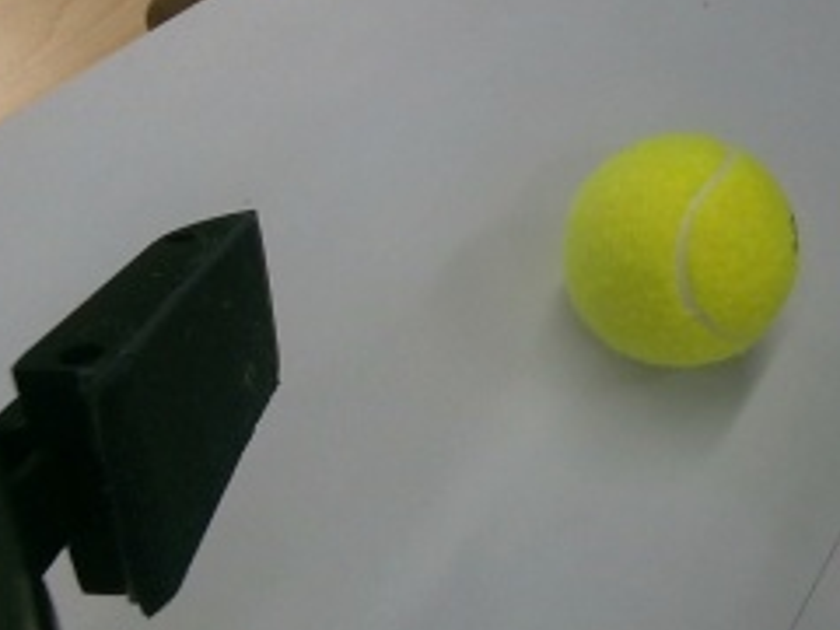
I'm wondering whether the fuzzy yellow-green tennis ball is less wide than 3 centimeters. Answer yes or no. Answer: no
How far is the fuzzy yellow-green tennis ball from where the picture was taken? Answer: 19.1 centimeters
